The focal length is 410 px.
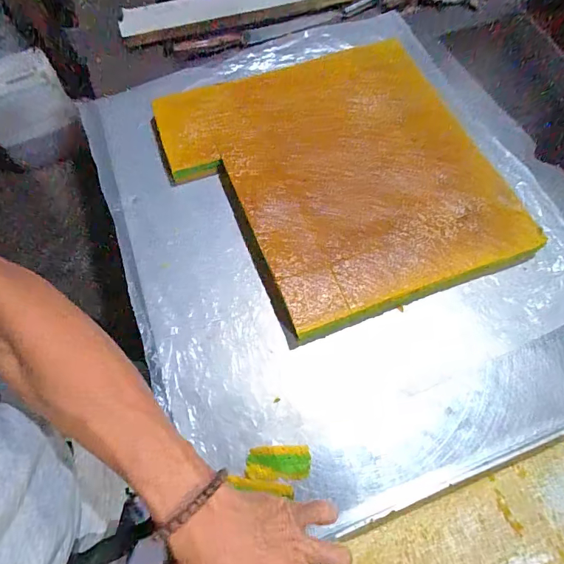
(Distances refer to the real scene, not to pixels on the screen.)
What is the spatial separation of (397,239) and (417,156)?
160 mm

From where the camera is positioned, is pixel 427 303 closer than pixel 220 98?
Yes

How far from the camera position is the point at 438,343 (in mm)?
531

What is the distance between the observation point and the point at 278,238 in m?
0.542

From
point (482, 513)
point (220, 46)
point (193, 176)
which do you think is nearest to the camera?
point (482, 513)

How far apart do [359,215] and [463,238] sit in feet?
0.468

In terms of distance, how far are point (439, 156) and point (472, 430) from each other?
39.0cm

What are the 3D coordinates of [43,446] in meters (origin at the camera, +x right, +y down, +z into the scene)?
(-0.188, 0.130, 0.323)

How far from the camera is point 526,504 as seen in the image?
0.446 meters

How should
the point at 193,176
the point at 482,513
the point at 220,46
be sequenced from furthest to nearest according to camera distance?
the point at 220,46
the point at 193,176
the point at 482,513

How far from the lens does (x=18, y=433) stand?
30.4 centimetres

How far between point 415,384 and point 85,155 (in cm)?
54.2

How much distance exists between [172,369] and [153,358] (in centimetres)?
2.8

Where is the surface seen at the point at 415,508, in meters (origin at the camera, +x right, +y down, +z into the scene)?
(0.145, 0.246, 0.446)

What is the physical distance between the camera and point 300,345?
515mm

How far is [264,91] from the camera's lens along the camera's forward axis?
64.4 cm

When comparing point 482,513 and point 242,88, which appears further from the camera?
point 242,88

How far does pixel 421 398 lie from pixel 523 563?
0.605 ft

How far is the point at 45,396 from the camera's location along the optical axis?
287mm

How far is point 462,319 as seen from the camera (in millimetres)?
544

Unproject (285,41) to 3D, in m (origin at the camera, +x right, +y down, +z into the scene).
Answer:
(0.006, -0.425, 0.727)

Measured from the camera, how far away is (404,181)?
0.599 metres

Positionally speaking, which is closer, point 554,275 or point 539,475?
point 539,475
